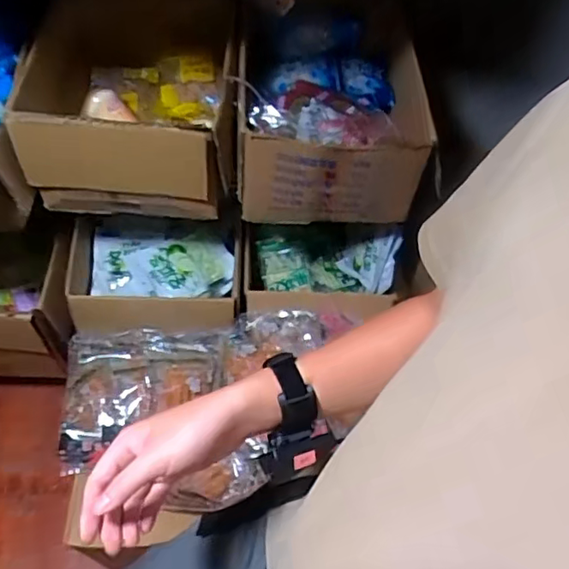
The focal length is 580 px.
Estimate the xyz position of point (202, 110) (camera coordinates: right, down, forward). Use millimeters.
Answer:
(-171, -366, 1225)

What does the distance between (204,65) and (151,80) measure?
16.7 centimetres

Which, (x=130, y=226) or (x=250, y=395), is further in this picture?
(x=130, y=226)

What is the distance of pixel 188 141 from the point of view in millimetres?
958

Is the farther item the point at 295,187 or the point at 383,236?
the point at 383,236

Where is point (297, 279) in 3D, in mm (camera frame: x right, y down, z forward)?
(34, -12, 1473)

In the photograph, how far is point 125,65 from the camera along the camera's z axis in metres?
1.314

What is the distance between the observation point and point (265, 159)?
102.1 cm

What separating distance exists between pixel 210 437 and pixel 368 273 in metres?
0.920

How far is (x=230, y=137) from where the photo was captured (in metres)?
1.029

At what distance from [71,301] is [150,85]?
53.2cm

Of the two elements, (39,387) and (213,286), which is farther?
(39,387)

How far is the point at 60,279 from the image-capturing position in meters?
1.179

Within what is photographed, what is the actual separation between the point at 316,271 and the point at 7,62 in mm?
816

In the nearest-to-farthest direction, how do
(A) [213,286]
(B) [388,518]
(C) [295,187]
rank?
(B) [388,518]
(C) [295,187]
(A) [213,286]

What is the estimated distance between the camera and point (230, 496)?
1.126m

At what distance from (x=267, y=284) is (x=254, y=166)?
477mm

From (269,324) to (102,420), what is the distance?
1.316 feet

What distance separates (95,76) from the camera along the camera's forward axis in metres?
1.355

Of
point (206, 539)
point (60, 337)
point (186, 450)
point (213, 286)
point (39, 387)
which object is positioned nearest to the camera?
point (186, 450)

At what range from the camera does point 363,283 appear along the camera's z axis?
1.385 meters

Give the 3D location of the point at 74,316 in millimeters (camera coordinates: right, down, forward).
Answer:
(-451, 69, 1260)

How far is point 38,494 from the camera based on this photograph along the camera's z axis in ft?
4.872
